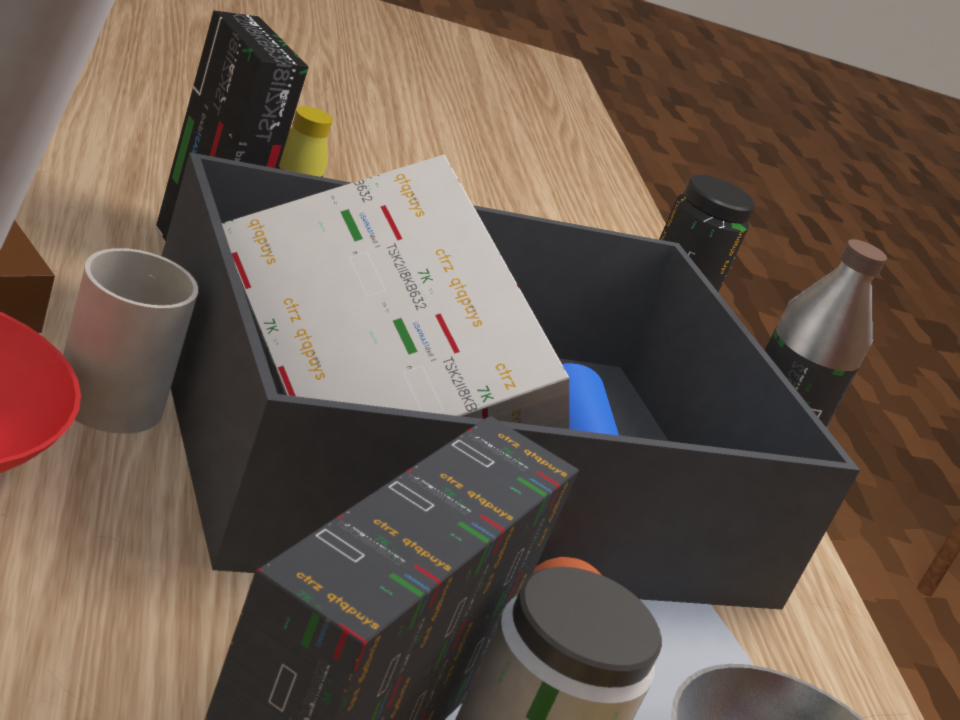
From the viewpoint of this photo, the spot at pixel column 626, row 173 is 169 cm away.
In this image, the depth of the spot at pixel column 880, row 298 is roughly 370 cm.
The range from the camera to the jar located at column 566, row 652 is 73 cm.
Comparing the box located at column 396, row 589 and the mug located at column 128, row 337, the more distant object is the mug.
